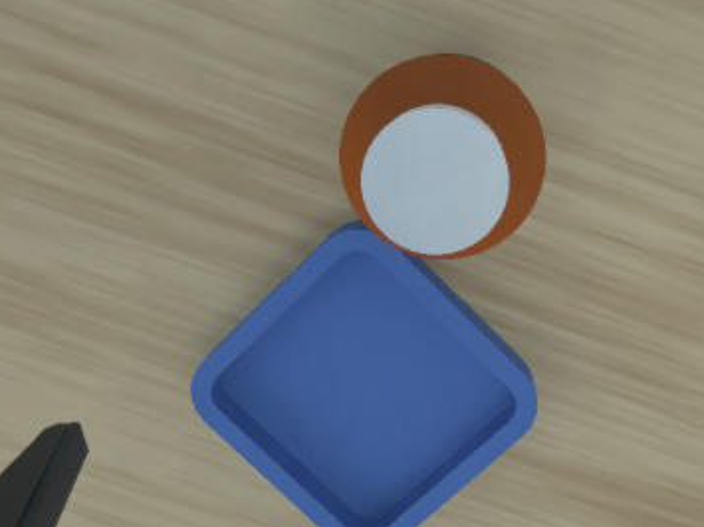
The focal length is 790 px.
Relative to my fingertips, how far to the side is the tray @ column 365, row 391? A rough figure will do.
left 18mm

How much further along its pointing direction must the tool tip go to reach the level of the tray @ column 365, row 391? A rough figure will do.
around 136mm

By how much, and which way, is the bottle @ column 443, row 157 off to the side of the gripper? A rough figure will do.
right 7mm

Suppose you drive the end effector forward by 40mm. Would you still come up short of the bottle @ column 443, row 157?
yes

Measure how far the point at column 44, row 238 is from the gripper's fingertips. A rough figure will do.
around 230mm

